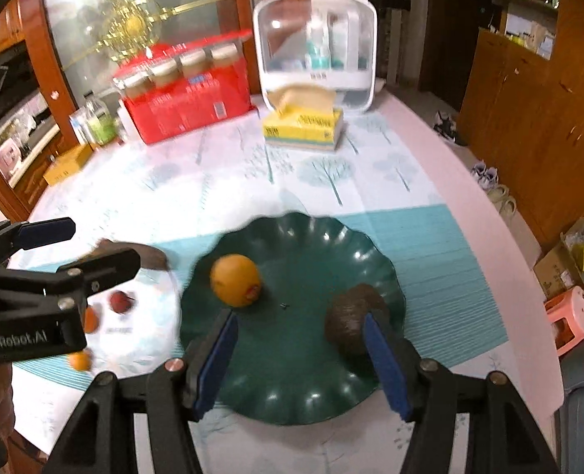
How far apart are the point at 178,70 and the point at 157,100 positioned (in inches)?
3.13

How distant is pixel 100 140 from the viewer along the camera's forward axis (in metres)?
0.567

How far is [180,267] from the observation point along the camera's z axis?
0.317 metres

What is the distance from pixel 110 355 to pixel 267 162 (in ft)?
1.292

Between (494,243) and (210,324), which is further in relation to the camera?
(494,243)

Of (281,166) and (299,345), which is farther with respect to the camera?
(281,166)

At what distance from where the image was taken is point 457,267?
0.281 metres

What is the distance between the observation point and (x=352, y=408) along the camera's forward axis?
0.200 metres

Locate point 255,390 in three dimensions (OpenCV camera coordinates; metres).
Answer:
(-0.036, 0.146, 0.209)

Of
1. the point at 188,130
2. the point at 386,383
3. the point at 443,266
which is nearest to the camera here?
the point at 386,383

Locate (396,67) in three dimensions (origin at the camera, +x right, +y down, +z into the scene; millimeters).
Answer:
(1241, -2072, 2393)

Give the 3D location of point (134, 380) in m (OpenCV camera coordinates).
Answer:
(-0.053, 0.047, 0.063)

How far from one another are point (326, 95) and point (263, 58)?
0.176 m

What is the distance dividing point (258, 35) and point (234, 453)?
656 mm

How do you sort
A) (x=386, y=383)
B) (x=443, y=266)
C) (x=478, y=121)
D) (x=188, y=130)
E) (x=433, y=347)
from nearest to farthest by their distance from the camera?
(x=386, y=383), (x=433, y=347), (x=443, y=266), (x=188, y=130), (x=478, y=121)

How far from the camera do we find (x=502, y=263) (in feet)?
0.898

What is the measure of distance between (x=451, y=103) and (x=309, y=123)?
9.150 feet

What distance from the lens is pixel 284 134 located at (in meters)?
0.436

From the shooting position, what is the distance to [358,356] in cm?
21.3

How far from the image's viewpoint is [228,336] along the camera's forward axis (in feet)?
0.315

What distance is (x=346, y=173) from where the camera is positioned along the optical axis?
0.401 metres

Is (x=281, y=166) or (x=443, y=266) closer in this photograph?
(x=443, y=266)

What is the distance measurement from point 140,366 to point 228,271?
0.550ft
